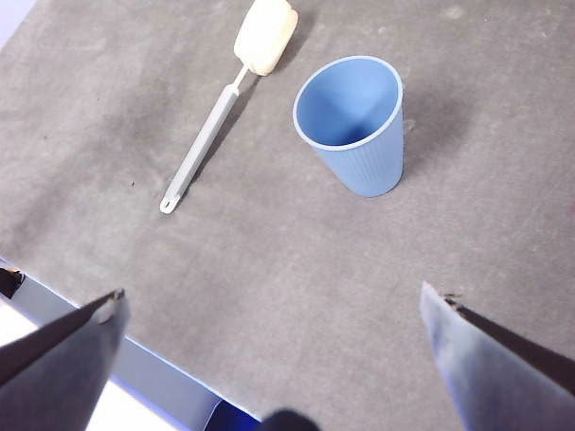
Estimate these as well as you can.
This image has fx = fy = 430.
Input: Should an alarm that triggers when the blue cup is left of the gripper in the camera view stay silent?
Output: yes
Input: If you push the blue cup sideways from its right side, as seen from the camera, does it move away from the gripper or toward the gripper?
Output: toward the gripper
